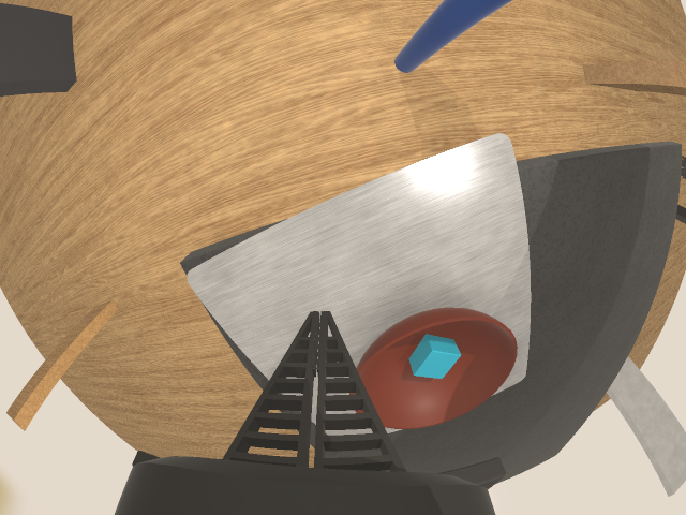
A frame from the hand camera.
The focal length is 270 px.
How far apart, point to point, are the block @ (434, 356) and the bowl @ (432, 395)? Report lengths in centimeters. Return JSON. -> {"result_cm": 7.7}
How far apart, point to point, are the point at (62, 240) and the point at (137, 302)? Report lengths in centimeters. Return JSON. -> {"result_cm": 79.1}
How far apart, point to point, are the point at (189, 407) and the point at (536, 320)? Report lengths in centimeters. Return JSON. -> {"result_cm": 253.4}
How far apart, point to point, are the point at (448, 199) and the point at (441, 182)? Report lengths in centimeters. Return JSON. -> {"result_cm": 1.5}
From where this photo was taken, how far away is the block @ (434, 356)? Report lengths in centimeters. Return JSON. -> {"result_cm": 23.2}
